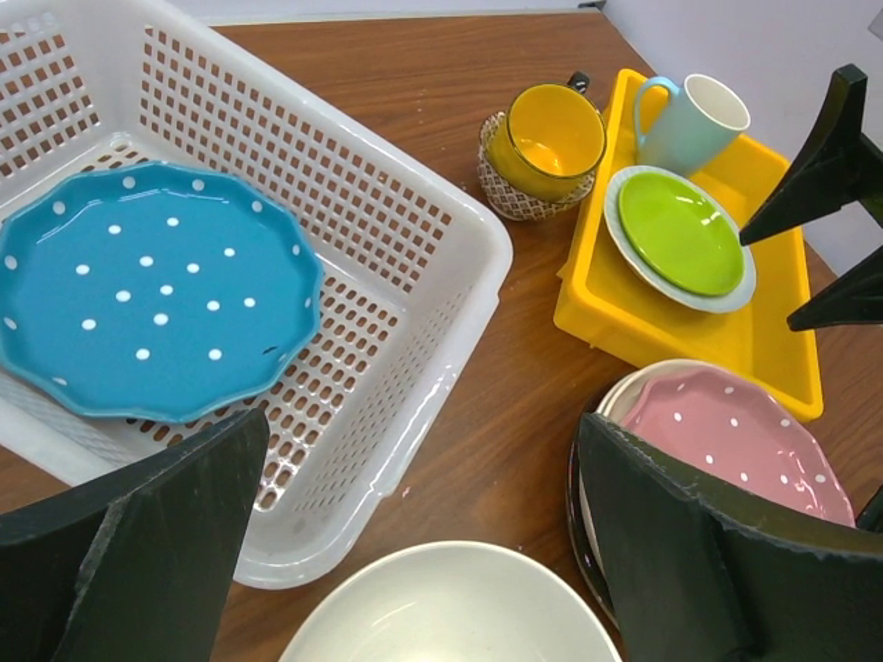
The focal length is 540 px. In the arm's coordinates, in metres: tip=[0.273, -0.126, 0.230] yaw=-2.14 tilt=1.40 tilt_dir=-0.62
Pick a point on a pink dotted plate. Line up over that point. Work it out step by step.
Pink dotted plate: pixel (715, 421)
Spot straight below the gripper: (352, 517)
Error right in the image ≈ 0.257 m
Error up in the image ≈ 0.092 m
Image right, in the arm's axes = (cos(yaw), sin(yaw)) = (cos(-2.14), sin(-2.14)) = (-0.539, -0.842)
Image up, in the arm's axes = (-sin(yaw), cos(yaw)) = (0.842, -0.539)
Move = error right × image right + error up × image up = 0.257 × (-0.539, -0.842) + 0.092 × (0.842, -0.539) = (-0.061, -0.266) m
Goal = tip + move = (0.273, -0.126) + (-0.061, -0.266) = (0.212, -0.392) m
Length of the move = √((-0.061)² + (-0.266)²) = 0.273 m
Lined up already (within 0.02 m)? 0.273 ≥ 0.02, so no
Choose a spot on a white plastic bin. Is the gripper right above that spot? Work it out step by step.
White plastic bin: pixel (112, 83)
Spot straight below the gripper: (352, 517)
Error right in the image ≈ -0.194 m
Error up in the image ≈ 0.300 m
Image right, in the arm's axes = (cos(yaw), sin(yaw)) = (cos(-2.14), sin(-2.14)) = (-0.539, -0.842)
Image up, in the arm's axes = (-sin(yaw), cos(yaw)) = (0.842, -0.539)
Move = error right × image right + error up × image up = -0.194 × (-0.539, -0.842) + 0.300 × (0.842, -0.539) = (0.357, 0.002) m
Goal = tip + move = (0.273, -0.126) + (0.357, 0.002) = (0.630, -0.124) m
Length of the move = √(0.357² + 0.002²) = 0.357 m
Lined up (within 0.02 m)? 0.357 ≥ 0.02, so no
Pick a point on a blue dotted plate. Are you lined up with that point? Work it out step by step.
Blue dotted plate: pixel (160, 286)
Spot straight below the gripper: (352, 517)
Error right in the image ≈ -0.129 m
Error up in the image ≈ 0.157 m
Image right, in the arm's axes = (cos(yaw), sin(yaw)) = (cos(-2.14), sin(-2.14)) = (-0.539, -0.842)
Image up, in the arm's axes = (-sin(yaw), cos(yaw)) = (0.842, -0.539)
Move = error right × image right + error up × image up = -0.129 × (-0.539, -0.842) + 0.157 × (0.842, -0.539) = (0.202, 0.024) m
Goal = tip + move = (0.273, -0.126) + (0.202, 0.024) = (0.475, -0.102) m
Length of the move = √(0.202² + 0.024²) = 0.203 m
Lined up (within 0.02 m)? 0.203 ≥ 0.02, so no
